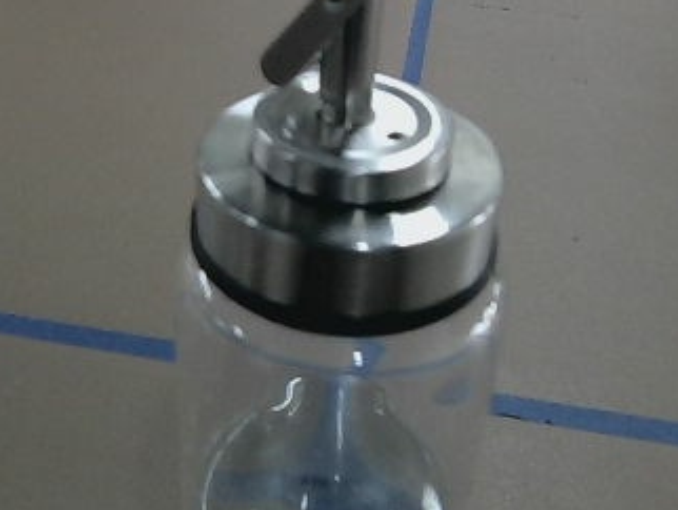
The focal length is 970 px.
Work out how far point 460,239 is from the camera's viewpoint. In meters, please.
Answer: 0.154 meters
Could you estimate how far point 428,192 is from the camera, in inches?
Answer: 6.1 inches
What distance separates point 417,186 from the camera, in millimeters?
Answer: 153 millimeters
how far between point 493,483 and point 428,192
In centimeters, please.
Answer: 18.6 centimeters
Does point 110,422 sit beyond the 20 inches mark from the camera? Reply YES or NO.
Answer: NO
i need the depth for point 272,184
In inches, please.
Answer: 6.0 inches
